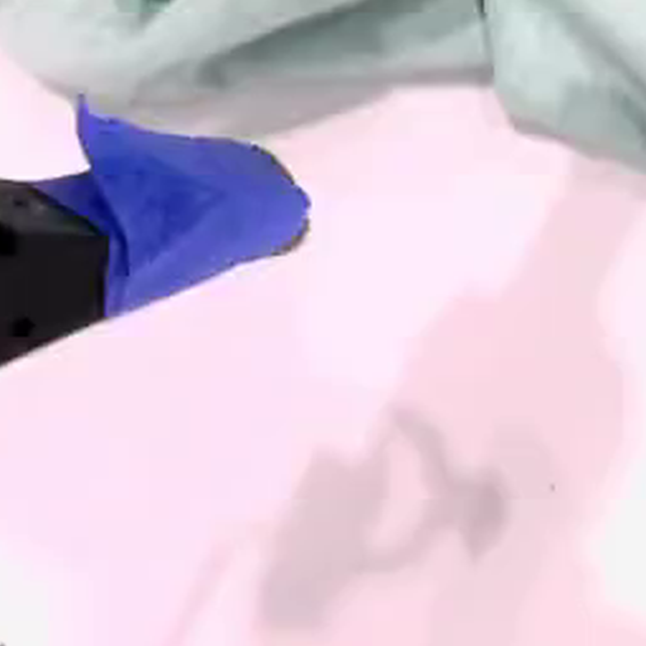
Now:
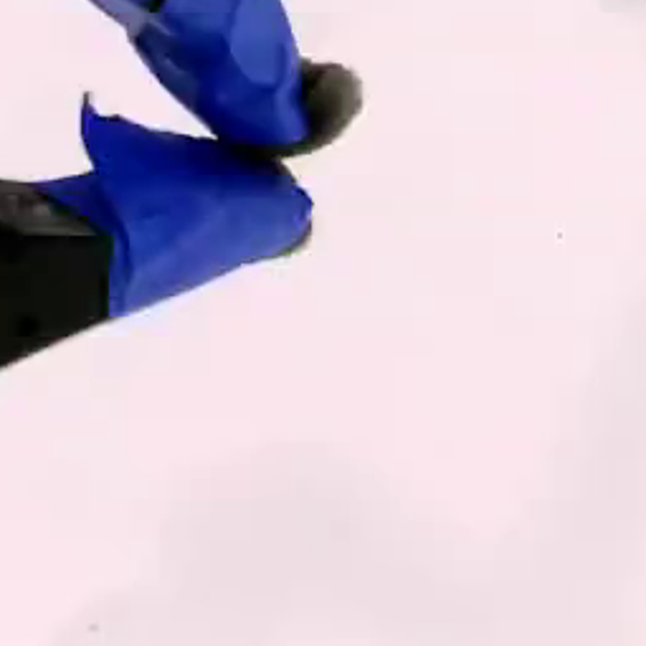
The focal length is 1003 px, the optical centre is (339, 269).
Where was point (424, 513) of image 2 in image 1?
[55, 404]
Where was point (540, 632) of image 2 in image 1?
[140, 513]
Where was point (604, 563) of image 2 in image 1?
[180, 452]
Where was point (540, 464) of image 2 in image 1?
[132, 358]
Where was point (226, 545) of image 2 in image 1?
out of view
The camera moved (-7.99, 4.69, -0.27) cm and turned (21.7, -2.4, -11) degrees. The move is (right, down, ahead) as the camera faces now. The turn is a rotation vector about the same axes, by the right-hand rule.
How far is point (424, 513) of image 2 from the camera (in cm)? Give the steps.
Same point in image 1: (55, 404)
Lens distortion: small
Without the rotation = (55, 404) rotated by (-21.7, 2.4, 11) degrees = (6, 763)
Parallax in x = 6 − 424 = -418 px
Pixels from centre = 6 − 339 = -333 px
Depth = (focal length × move right − pixels from centre × move ahead) / parallax = (1003 × (-7.99) − (-333) × (-0.27)) / (-418) = (-8013.97 − 89.91) / (-418) = -8103.88 / (-418) = 19.4 cm
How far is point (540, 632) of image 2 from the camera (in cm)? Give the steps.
Same point in image 1: (140, 513)
Lens distortion: small
Without the rotation = (140, 513) rotated by (-21.7, 2.4, 11) degrees = (61, 923)
Parallax in x = 61 − 540 = -479 px
Pixels from centre = 61 − 339 = -278 px
Depth = (focal length × move right − pixels from centre × move ahead) / parallax = (1003 × (-7.99) − (-278) × (-0.27)) / (-479) = (-8013.97 − 75.06) / (-479) = -8089.03 / (-479) = 16.9 cm
